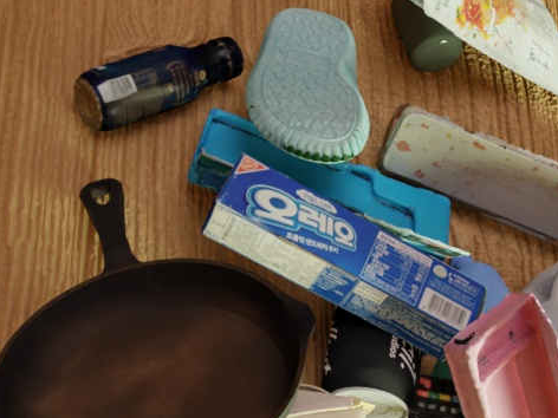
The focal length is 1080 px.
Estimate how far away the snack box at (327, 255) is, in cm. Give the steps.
Edges: (219, 191), (468, 325)
Actual span across the view ≈ 22.5 cm
Span in pixels = √((468 - 219)² + (325 - 191)²) = 283 px
Depth = focal length · actual span / span in pixels = 1080 · 22.5 / 283 = 85.9 cm
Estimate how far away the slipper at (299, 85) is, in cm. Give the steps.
Edges: (308, 8), (308, 159)
Actual span across the view ≈ 14.3 cm
Span in pixels = 159 - 8 = 151 px
Depth = focal length · actual span / span in pixels = 1080 · 14.3 / 151 = 102.3 cm
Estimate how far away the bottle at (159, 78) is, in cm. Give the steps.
Edges: (76, 107), (242, 51)
Actual span across the view ≈ 16.0 cm
Span in pixels = √((242 - 76)² + (107 - 51)²) = 175 px
Depth = focal length · actual span / span in pixels = 1080 · 16.0 / 175 = 98.7 cm
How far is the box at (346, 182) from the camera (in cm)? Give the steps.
Edges: (189, 162), (468, 254)
Actual span across the view ≈ 26.1 cm
Span in pixels = √((468 - 189)² + (254 - 162)²) = 294 px
Depth = focal length · actual span / span in pixels = 1080 · 26.1 / 294 = 95.9 cm
